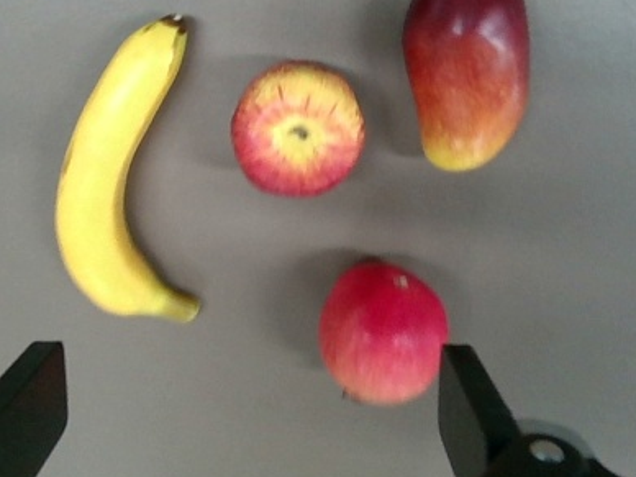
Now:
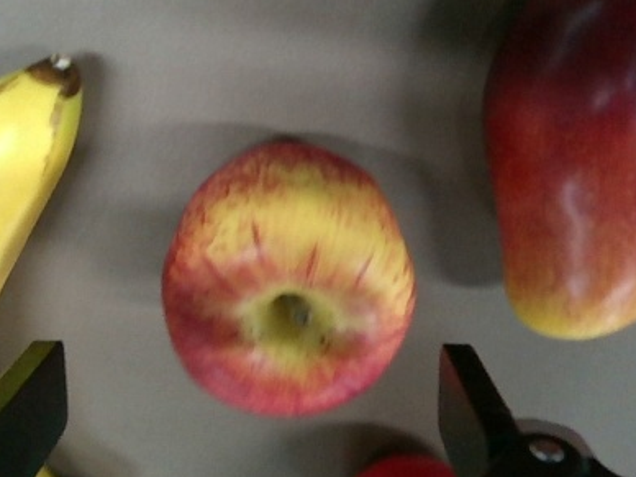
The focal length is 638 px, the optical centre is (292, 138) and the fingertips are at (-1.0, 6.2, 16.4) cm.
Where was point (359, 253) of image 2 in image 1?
[331, 99]
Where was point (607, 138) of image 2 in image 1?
[458, 44]
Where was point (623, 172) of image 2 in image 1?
[466, 61]
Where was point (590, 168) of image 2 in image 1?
[450, 59]
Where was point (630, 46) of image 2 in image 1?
out of view
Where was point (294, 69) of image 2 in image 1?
[301, 23]
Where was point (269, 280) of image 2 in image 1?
[286, 113]
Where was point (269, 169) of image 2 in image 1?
[286, 66]
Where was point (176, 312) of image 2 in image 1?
[239, 134]
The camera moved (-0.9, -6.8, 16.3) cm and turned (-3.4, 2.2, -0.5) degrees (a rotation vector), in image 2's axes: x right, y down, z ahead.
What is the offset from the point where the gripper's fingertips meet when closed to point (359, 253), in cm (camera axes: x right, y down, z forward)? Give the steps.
Match in image 1: (331, 99)
Lens distortion: small
With the camera's turn undone = (331, 99) rotated by (3.4, -2.2, 0.5) degrees = (307, 61)
Disparity in y = 61 - 253 = -192 px
Pixels from centre = 61 - 138 = -77 px
Depth = (focal length * move down - pixels from centre * move ahead) / disparity = (638 * (-6.8) - (-77) * 16.3) / (-192) = (-4338.4 - (-1255.1)) / (-192) = -3083.3 / (-192) = 16.1 cm
Right of the camera = (x - centre x) * depth / focal length = (359 - 292) * 16.1 / 638 = 1.7 cm
Down from the camera = (y - centre y) * depth / focal length = (253 - 138) * 16.1 / 638 = 2.9 cm
From the fingertips = (right, down, depth) - fingertips = (1.7, 2.9, 16.1) - (-1.0, 6.2, 16.4) = (2.7, -3.3, -0.3) cm
If I closed now, would that point be between the fingertips? no
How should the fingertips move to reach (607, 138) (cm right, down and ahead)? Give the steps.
Match in image 1: (458, 44)
Lens distortion: small
With the camera's turn undone = (458, 44) rotated by (3.4, -2.2, 0.5) degrees = (435, 7)
Disparity in x = 435 - 607 = -172 px
Pixels from centre = 435 - 292 = 143 px
Depth = (focal length * move right - pixels from centre * move ahead) / disparity = (638 * (-0.9) - 143 * 16.3) / (-172) = (-574.2 - 2330.9) / (-172) = -2905.1 / (-172) = 16.9 cm
Right of the camera = (x - centre x) * depth / focal length = (607 - 292) * 16.9 / 638 = 8.3 cm
Down from the camera = (y - centre y) * depth / focal length = (138 - 138) * 16.9 / 638 = 0.0 cm
From the fingertips = (right, down, depth) - fingertips = (8.3, 0.0, 16.9) - (-1.0, 6.2, 16.4) = (9.3, -6.2, 0.5) cm
If I closed now, would that point be between the fingertips? no
